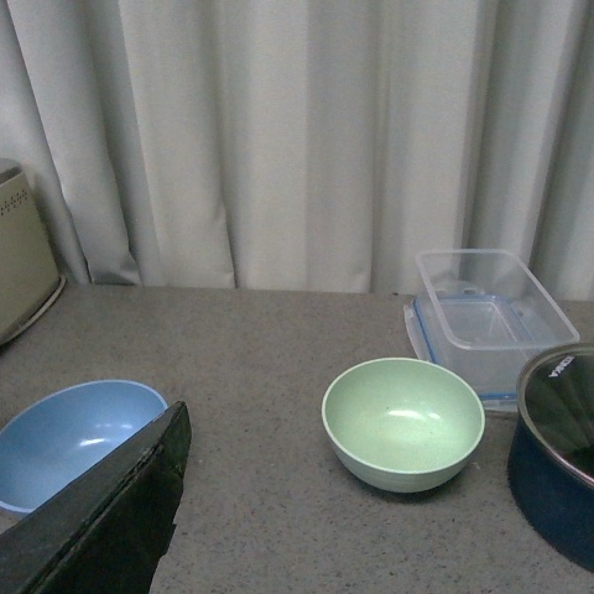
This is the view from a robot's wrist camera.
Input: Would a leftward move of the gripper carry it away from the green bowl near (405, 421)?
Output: Yes
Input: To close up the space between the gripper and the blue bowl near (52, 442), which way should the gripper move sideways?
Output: Left
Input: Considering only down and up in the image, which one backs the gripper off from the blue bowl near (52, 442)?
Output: Up
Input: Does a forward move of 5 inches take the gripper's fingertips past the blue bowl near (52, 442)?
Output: No
